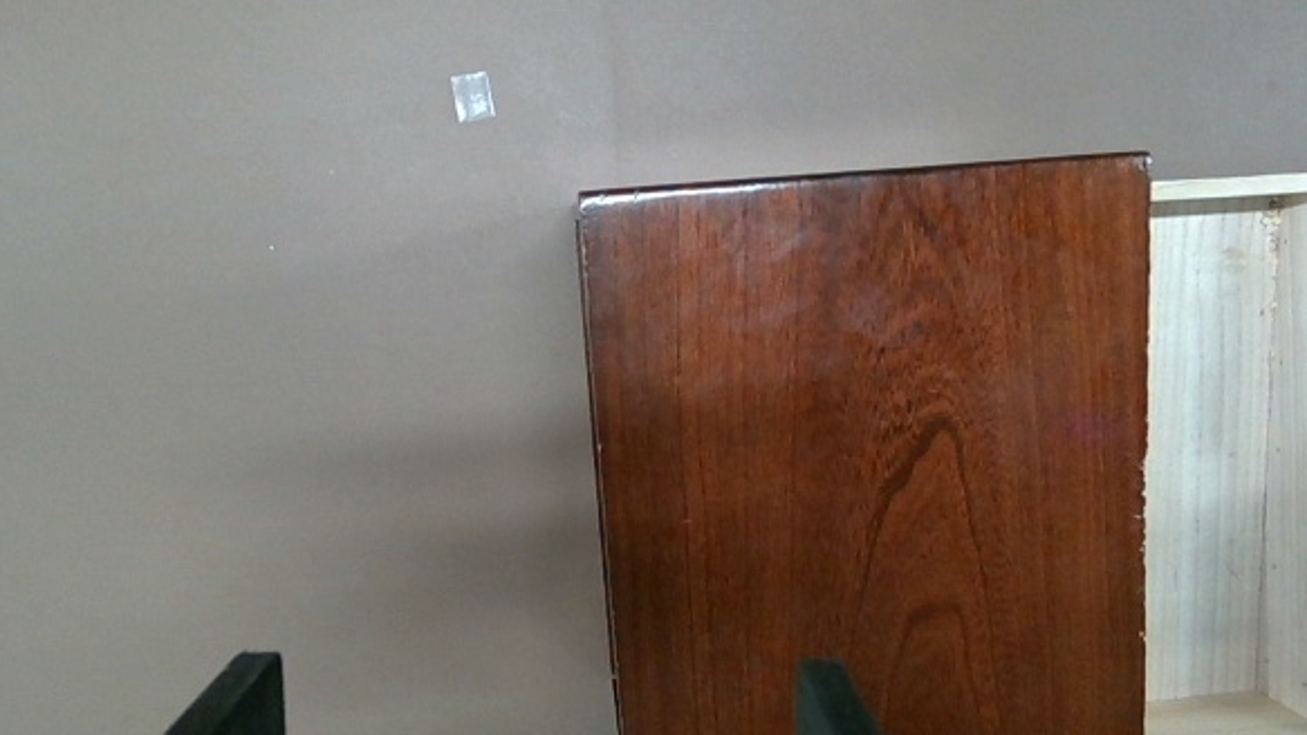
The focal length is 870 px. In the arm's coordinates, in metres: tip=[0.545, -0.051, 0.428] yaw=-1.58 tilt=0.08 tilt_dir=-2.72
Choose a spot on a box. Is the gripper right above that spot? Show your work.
Box: pixel (884, 520)
Going straight down, the gripper lands at: (560, 341)
Gap right in the picture: about 0.150 m
Gap up in the picture: about -0.057 m
Picture right, in the arm's axes = (cos(yaw), sin(yaw)) = (cos(-1.58), sin(-1.58)) = (-0.009, -1.000)
Picture up, in the arm's axes = (-sin(yaw), cos(yaw)) = (1.000, -0.009)
Move = gap right * picture right + gap up * picture up = 0.150 * (-0.009, -1.000) + (-0.057) * (1.000, -0.009) = (-0.058, -0.149) m
New position = tip + move = (0.545, -0.051) + (-0.058, -0.149) = (0.487, -0.200) m
Distance to move = sqrt((-0.058)^2 + (-0.149)^2) = 0.160 m
Lined up (within 0.02 m)? 0.160 >= 0.02, so no
